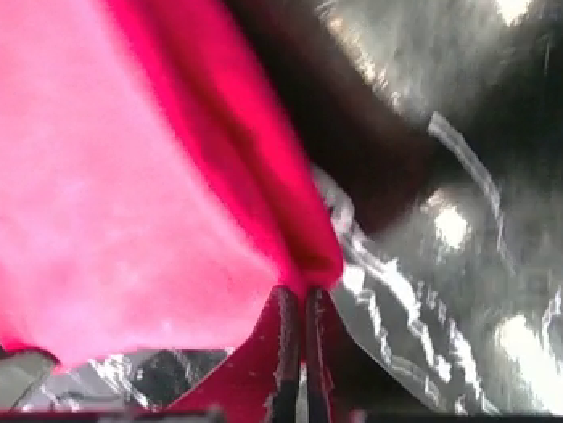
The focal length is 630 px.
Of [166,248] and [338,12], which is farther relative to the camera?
[166,248]

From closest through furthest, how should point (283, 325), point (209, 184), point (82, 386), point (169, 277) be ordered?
point (283, 325) → point (209, 184) → point (169, 277) → point (82, 386)

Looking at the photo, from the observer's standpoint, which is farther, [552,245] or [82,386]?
[82,386]

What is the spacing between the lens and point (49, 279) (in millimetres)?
266

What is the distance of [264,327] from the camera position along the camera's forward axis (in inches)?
4.60

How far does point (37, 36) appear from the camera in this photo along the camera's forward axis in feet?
0.597

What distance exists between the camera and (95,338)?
0.272 meters

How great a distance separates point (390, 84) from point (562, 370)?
3.32 inches

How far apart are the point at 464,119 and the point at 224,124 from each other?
0.055 meters

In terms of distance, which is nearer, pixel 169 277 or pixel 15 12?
pixel 15 12

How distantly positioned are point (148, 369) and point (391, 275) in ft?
0.612

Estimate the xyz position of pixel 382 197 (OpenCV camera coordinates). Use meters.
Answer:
(0.025, -0.004, 0.156)

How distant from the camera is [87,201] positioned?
0.703 ft

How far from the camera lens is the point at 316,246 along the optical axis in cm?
15.3

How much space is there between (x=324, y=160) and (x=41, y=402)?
16.40 inches

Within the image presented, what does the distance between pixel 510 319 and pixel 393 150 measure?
0.172 ft

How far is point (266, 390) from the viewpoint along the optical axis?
87 millimetres

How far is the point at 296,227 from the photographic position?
0.151 m

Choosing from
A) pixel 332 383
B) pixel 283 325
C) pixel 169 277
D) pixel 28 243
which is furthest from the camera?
pixel 28 243

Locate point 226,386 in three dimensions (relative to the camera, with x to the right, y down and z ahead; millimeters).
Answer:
(-8, 25, 88)

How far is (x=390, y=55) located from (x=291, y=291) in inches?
2.24

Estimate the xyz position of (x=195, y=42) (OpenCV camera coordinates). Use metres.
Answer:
(-0.019, -0.038, 0.144)

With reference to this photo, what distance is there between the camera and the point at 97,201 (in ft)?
0.692
